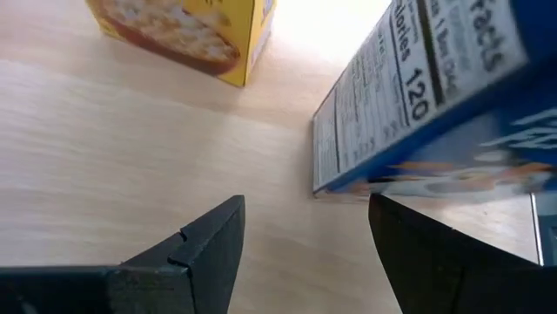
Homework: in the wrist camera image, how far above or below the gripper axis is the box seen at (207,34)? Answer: 62 millimeters up
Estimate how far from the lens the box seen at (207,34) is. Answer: 109 millimeters
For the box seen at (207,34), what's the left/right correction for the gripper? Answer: 40 millimeters left
